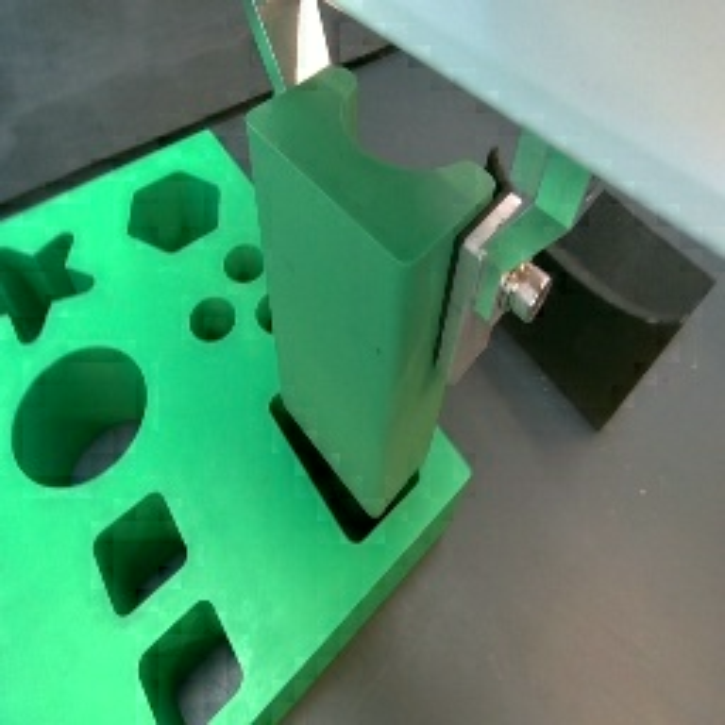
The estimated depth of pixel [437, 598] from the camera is 212 millimetres.
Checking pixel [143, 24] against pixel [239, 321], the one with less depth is pixel [239, 321].
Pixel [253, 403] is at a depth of 195 millimetres.
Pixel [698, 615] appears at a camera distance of 217 millimetres.
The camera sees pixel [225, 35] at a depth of 363 millimetres.
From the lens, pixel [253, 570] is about 163 millimetres away.
